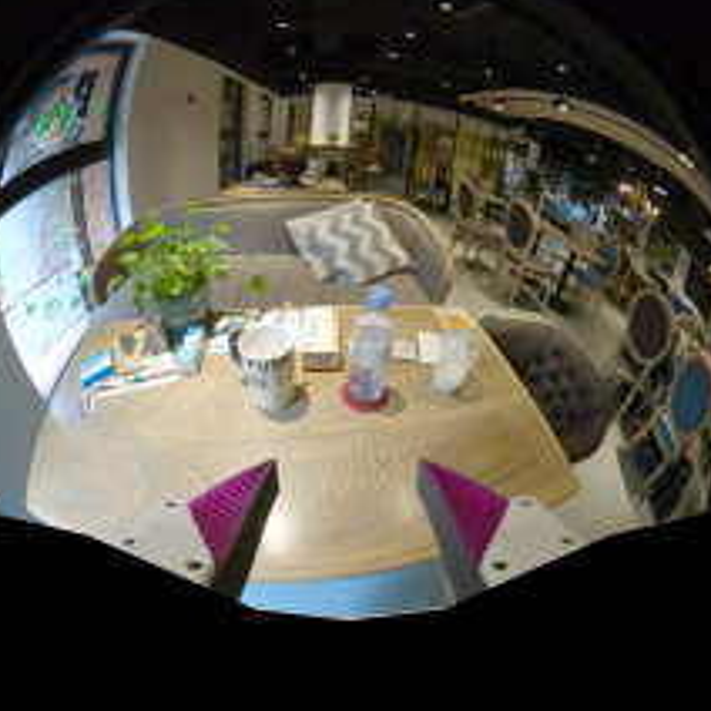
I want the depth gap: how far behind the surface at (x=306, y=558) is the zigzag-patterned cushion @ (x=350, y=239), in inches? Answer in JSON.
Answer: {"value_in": 38.8}
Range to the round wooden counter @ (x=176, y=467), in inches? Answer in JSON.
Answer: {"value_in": 15.1}
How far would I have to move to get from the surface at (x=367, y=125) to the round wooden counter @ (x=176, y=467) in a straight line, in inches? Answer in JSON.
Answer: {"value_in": 244.2}
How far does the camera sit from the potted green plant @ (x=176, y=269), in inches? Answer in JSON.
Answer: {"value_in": 19.7}
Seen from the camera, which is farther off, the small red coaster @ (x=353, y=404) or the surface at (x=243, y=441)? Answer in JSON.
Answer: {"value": "small red coaster @ (x=353, y=404)"}
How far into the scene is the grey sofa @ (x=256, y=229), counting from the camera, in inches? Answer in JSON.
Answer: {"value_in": 55.4}
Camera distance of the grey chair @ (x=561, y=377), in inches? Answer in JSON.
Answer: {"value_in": 32.9}
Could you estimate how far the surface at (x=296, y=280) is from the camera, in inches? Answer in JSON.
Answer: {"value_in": 51.5}
